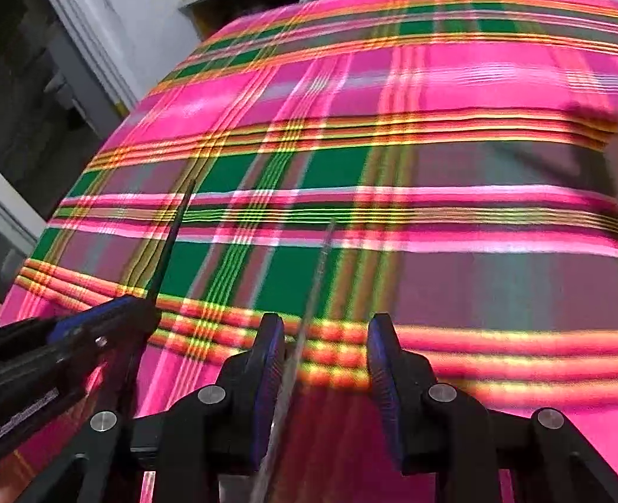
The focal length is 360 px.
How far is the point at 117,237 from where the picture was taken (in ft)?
0.808

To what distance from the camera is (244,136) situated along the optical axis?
10.34 inches

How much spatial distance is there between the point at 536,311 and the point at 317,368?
0.094 metres

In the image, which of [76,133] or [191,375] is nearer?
[191,375]

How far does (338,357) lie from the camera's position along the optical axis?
5.74 inches

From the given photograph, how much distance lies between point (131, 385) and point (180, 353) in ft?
0.119

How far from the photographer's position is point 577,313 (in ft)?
0.382

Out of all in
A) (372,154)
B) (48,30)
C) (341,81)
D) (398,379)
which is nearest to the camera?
(398,379)

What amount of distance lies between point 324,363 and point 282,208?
9.5cm

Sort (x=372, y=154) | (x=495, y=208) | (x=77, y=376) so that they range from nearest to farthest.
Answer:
1. (x=77, y=376)
2. (x=495, y=208)
3. (x=372, y=154)

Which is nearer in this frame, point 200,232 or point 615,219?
point 615,219

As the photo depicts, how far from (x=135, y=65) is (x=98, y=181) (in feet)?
3.341

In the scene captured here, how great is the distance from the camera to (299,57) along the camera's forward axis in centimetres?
32.5

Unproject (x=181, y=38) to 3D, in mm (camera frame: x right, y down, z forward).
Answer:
(-497, -806, 1157)

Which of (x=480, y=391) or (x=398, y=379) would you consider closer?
(x=398, y=379)

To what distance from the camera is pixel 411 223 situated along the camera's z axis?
171 mm

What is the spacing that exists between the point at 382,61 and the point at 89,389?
32.2 centimetres

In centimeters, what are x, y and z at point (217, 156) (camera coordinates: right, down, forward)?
(-6.9, -7.1, 26.1)

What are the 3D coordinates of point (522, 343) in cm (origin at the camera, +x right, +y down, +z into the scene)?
(8.3, 3.7, 12.0)

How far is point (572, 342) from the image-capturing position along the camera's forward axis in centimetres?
11.2

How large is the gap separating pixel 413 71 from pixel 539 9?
8.44 inches

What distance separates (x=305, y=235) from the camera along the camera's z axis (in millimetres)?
188

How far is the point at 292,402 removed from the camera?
5.54 inches
